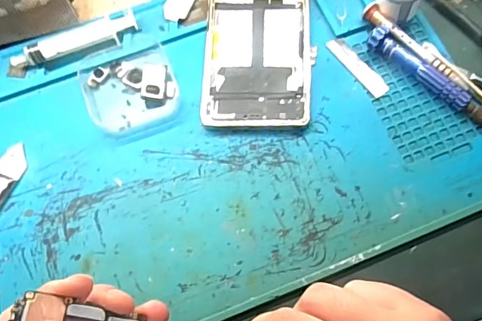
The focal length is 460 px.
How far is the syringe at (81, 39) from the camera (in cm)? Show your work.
Opposite edges: (9, 61), (137, 22)
Real size ~ 9.8 cm
Size in pixels = sqrt((137 - 9)**2 + (61 - 22)**2) = 134 px
Depth = focal length * real size / size in pixels = 460 * 9.8 / 134 = 33.6 cm
